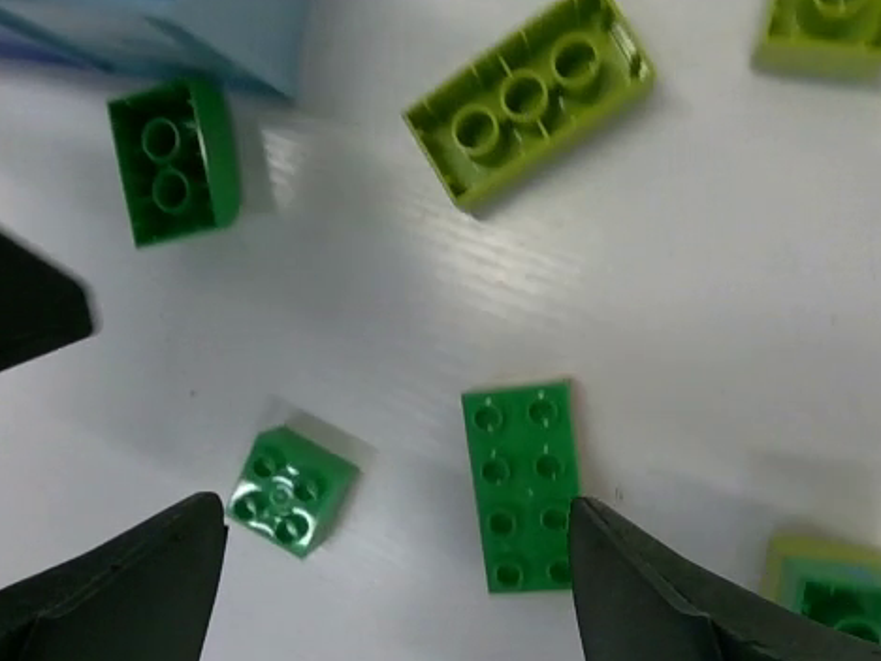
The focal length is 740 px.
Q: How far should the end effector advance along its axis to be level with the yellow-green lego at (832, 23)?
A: 11.8 cm.
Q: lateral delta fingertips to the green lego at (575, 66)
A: 4.8 cm right.
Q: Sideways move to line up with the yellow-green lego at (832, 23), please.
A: 11.1 cm right.
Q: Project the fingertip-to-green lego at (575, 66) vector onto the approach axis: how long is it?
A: 12.5 cm.
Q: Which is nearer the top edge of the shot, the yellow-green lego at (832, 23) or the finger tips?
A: The yellow-green lego at (832, 23).
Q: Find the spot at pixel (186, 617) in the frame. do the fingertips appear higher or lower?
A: Higher.
